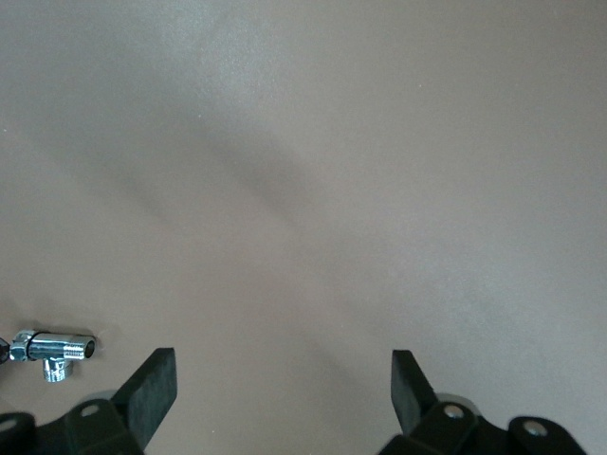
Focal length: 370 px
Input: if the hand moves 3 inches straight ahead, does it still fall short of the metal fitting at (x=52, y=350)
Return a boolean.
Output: True
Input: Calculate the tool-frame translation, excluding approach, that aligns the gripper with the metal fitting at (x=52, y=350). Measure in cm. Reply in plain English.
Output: To line the gripper up with the metal fitting at (x=52, y=350) in its own frame, it should move 19.4 centimeters left and 4.4 centimeters down.
